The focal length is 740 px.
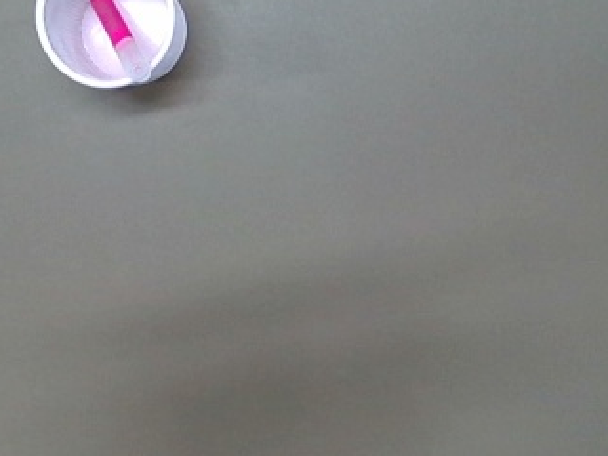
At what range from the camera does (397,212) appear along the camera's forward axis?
58.4 cm

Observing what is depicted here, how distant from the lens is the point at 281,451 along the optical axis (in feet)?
2.002

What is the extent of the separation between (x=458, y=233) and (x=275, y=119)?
168 mm

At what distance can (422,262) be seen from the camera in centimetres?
59.1

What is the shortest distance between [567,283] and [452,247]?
0.312ft

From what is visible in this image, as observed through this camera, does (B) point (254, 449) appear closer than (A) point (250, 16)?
No

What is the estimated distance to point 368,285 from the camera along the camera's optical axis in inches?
23.30

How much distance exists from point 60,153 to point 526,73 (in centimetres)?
36.4

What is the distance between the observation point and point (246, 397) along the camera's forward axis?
601 millimetres

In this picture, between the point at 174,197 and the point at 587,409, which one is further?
the point at 587,409

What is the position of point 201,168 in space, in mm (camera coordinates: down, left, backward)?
(-46, 81, -570)

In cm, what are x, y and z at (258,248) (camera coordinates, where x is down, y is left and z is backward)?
(1.6, 3.7, -58.3)

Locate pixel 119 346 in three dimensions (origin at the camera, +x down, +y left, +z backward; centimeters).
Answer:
(9.5, 15.0, -58.9)

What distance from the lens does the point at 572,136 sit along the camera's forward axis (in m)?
0.582

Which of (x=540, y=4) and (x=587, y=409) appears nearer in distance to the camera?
(x=540, y=4)

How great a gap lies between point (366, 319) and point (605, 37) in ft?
0.921

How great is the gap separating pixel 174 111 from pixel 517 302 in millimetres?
308

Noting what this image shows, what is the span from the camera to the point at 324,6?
55.6 centimetres

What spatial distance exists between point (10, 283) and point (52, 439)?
0.135m

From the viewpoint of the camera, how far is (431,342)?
602mm

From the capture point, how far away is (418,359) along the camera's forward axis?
603mm
